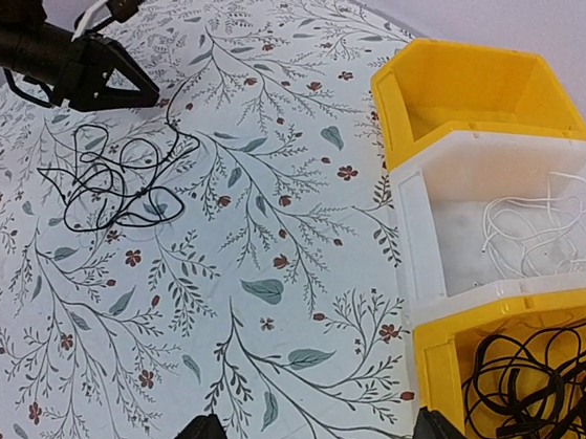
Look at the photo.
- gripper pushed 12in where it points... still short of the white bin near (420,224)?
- no
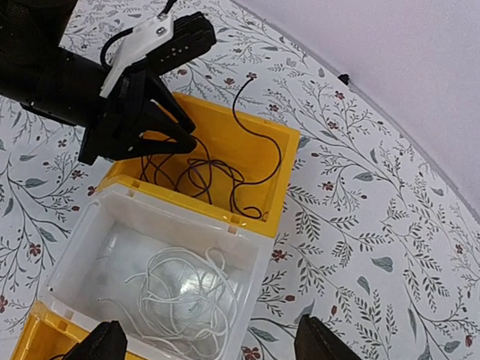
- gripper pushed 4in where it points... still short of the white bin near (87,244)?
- yes
